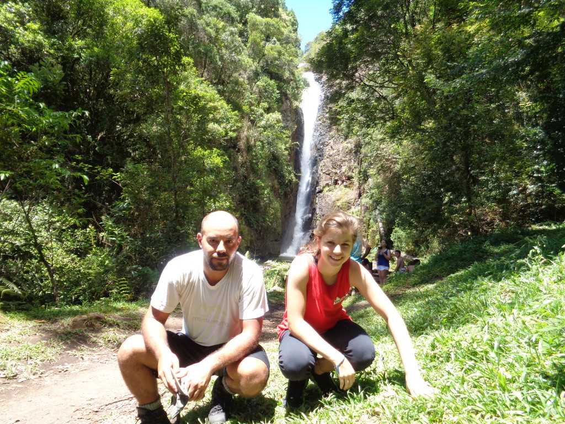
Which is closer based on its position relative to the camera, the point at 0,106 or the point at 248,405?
the point at 248,405

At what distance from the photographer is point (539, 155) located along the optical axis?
713cm

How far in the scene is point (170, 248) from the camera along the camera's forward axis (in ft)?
26.7

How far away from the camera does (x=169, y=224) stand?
327 inches

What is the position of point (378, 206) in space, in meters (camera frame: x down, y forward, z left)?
(-0.24, 14.22, -4.04)

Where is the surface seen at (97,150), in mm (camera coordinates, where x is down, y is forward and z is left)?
(-1711, 9461, 5196)

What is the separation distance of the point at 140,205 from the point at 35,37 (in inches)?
192

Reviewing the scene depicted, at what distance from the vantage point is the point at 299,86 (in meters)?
27.4

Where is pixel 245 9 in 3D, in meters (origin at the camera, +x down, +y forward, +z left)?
(-14.67, 24.39, 2.69)

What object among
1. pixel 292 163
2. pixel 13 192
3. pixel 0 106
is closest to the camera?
pixel 0 106

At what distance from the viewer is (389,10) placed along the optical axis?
9.65 metres

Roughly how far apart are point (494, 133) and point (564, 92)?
5.14 ft

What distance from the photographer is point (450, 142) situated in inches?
324

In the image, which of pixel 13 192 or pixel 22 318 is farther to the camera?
pixel 13 192

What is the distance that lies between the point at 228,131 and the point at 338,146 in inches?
508

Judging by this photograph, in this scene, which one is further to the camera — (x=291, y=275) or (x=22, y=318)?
(x=22, y=318)

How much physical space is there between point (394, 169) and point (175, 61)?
9.09 m

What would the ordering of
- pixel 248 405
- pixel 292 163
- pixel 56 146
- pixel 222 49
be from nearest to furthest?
pixel 248 405, pixel 56 146, pixel 222 49, pixel 292 163

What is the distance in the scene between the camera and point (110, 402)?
9.66ft

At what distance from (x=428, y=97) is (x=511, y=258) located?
16.6 ft

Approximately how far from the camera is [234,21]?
2214cm

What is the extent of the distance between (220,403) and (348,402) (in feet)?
2.74

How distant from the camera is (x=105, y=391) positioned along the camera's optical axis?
3248 millimetres
